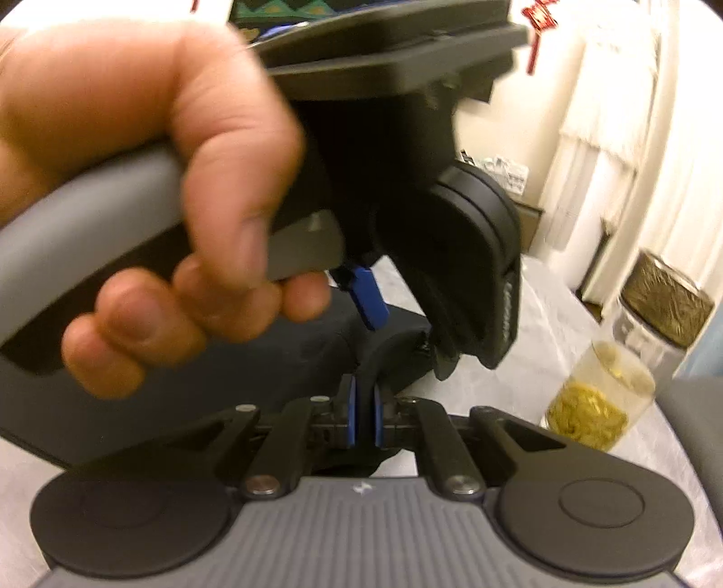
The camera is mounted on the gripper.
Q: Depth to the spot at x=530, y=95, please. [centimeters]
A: Around 140.6 centimeters
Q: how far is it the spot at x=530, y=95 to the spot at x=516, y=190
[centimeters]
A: Around 57.2 centimeters
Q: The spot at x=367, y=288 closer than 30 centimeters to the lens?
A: Yes
